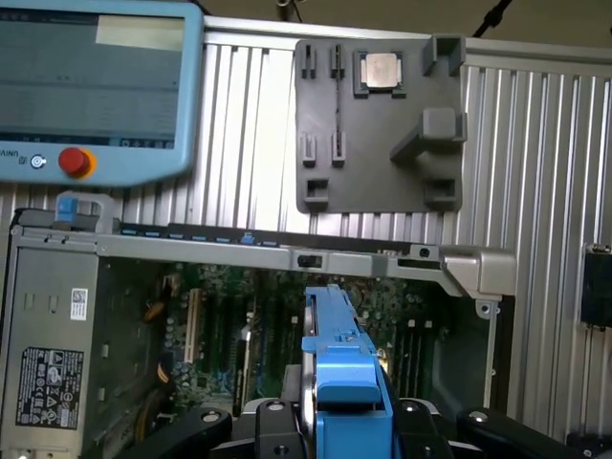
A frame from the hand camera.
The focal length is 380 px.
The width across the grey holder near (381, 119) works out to 0.198 metres.
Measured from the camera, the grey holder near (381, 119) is 0.469 metres away.
